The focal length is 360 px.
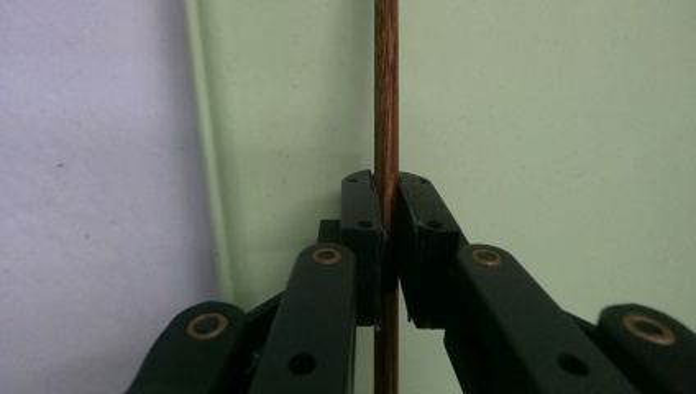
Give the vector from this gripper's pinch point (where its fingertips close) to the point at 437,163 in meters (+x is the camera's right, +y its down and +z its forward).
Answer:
(0.021, -0.014, 0.014)

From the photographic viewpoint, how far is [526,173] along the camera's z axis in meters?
0.141

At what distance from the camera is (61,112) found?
87mm

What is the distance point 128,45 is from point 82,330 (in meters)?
0.073

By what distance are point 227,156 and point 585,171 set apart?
0.148 m

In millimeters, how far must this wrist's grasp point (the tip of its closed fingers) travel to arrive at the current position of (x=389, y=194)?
20

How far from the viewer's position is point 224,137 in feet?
0.320

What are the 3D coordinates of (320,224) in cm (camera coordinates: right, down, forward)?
(-0.7, 0.7, 9.1)

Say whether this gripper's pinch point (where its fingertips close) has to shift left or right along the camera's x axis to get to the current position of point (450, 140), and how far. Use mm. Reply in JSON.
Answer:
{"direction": "right", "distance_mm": 27}

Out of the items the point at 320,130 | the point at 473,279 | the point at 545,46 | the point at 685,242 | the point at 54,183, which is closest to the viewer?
the point at 473,279

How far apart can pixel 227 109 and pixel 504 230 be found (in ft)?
0.346

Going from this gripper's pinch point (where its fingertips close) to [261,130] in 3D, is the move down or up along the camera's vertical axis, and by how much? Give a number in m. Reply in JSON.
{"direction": "up", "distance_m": 0.021}

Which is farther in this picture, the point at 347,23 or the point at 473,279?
the point at 347,23

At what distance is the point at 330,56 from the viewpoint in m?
0.113

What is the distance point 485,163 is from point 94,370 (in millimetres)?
134

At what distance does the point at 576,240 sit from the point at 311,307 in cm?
13.6

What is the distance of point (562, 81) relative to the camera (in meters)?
0.155

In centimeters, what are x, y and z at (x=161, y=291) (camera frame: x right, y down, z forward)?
(-4.8, 2.4, 9.1)

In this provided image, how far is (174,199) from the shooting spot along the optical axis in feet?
0.310

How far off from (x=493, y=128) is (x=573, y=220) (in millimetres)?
55

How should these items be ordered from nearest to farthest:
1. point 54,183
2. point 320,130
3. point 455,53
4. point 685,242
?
point 54,183 → point 320,130 → point 455,53 → point 685,242

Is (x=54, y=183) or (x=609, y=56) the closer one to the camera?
(x=54, y=183)

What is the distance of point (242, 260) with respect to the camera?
0.315 ft

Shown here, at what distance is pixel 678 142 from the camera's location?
0.185 m

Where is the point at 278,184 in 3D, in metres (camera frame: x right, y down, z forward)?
(-0.020, -0.004, 0.103)

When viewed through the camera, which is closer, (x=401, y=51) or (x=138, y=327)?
(x=138, y=327)

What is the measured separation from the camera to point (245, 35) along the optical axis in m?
0.104
